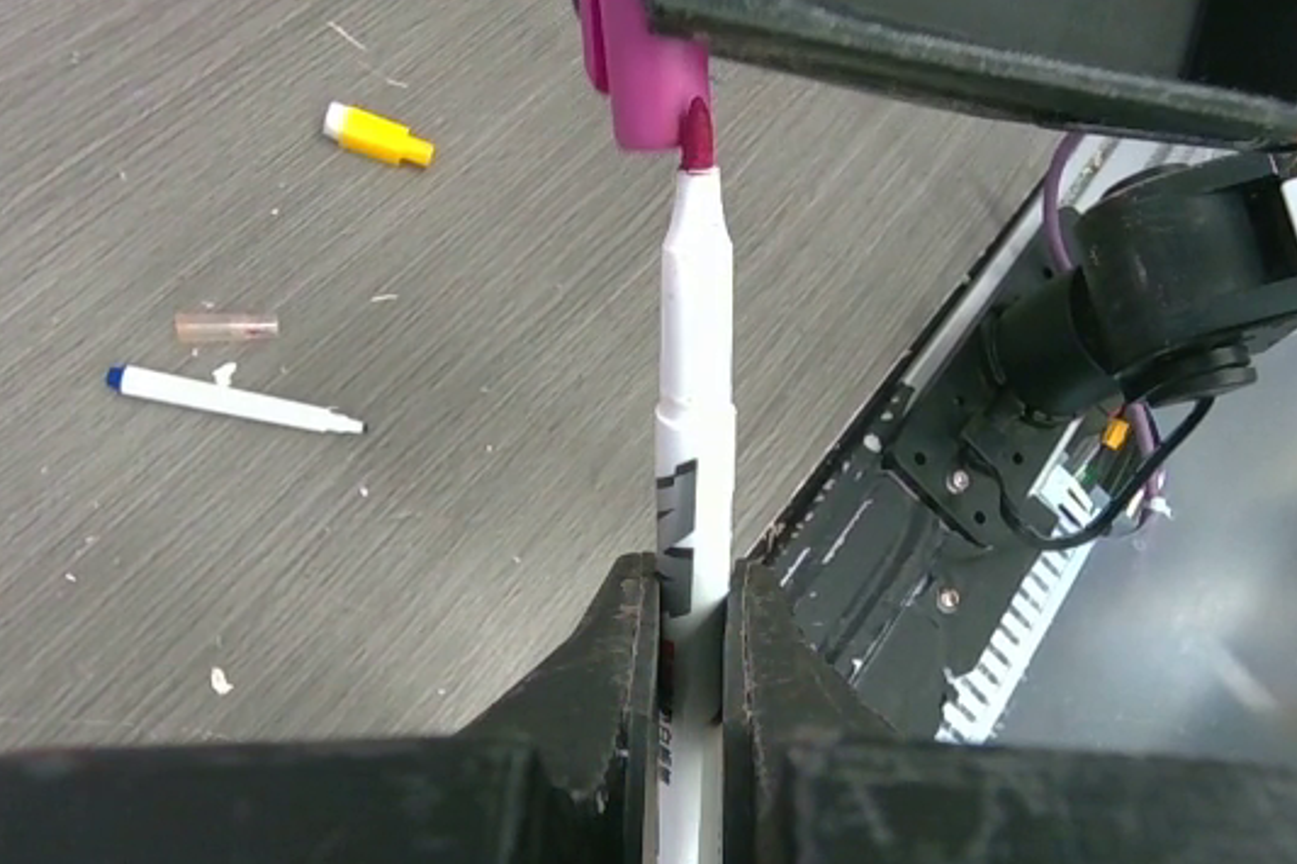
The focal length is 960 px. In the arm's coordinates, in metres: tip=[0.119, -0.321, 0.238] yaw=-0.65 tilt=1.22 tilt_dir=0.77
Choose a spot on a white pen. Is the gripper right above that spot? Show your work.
White pen: pixel (132, 383)
Spot straight below the gripper: (451, 691)
Error right in the image ≈ -0.117 m
Error up in the image ≈ 0.096 m
Image right, in the arm's axes = (cos(yaw), sin(yaw)) = (cos(-0.65), sin(-0.65)) = (0.796, -0.605)
Image up, in the arm's axes = (-sin(yaw), cos(yaw)) = (0.605, 0.796)
Move = error right × image right + error up × image up = -0.117 × (0.796, -0.605) + 0.096 × (0.605, 0.796) = (-0.035, 0.147) m
New position = tip + move = (0.119, -0.321) + (-0.035, 0.147) = (0.084, -0.174) m
Length of the move = √((-0.035)² + 0.147²) = 0.151 m
Lined up (within 0.02 m)? 0.151 ≥ 0.02, so no
